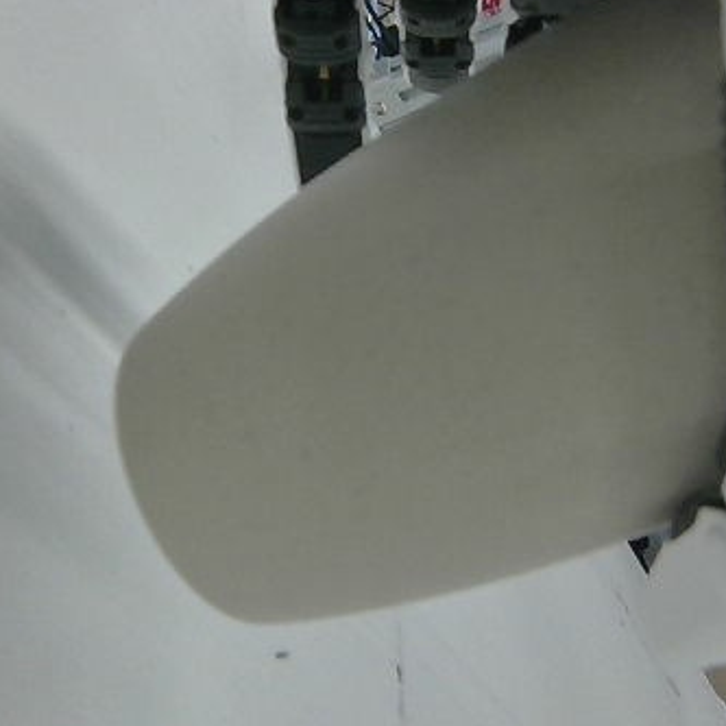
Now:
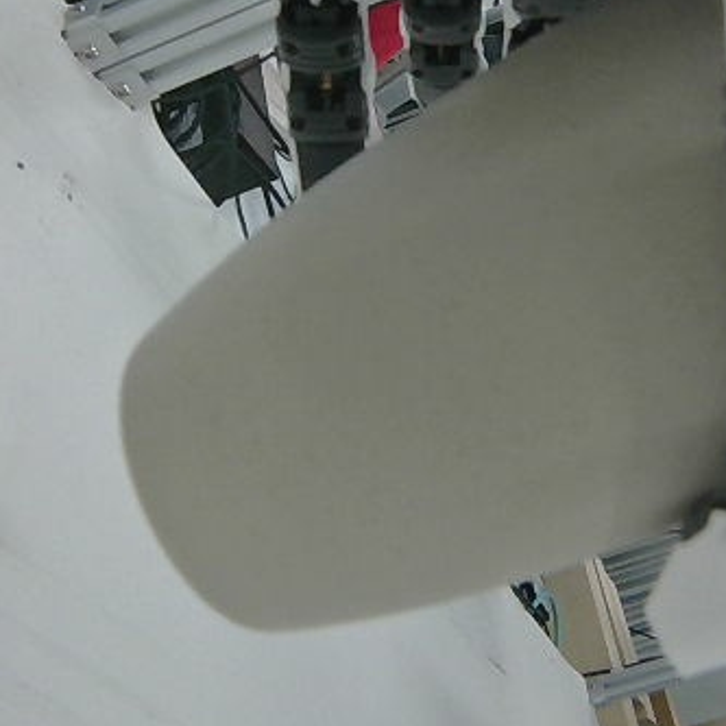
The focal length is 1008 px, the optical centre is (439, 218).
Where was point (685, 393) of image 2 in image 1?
moved
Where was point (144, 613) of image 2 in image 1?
[480, 617]
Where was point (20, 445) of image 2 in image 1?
hidden
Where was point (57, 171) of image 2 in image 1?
hidden
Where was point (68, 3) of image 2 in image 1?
hidden
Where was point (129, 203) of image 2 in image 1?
hidden
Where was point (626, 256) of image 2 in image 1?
moved
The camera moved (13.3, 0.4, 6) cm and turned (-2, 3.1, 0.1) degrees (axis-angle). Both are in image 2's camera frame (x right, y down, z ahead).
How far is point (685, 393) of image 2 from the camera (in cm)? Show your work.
In image 1: it moved, so can't triangulate
Depth: about 10.7 cm
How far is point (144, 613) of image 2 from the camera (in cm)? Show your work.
In image 1: (480, 617)
Lens distortion: small
Corrected for the turn = (480, 617) rotated by (2, -3.1, -0.1) degrees = (426, 577)
Disparity in x = 426 - 144 = 282 px
Pixels from centre = 426 - 439 = -13 px
Depth = (focal length * move right - pixels from centre * move ahead) / disparity = (1008 * 13.3 - (-13) * 6) / 282 = (13406.4 - (-78)) / 282 = 13484.4 / 282 = 47.8 cm
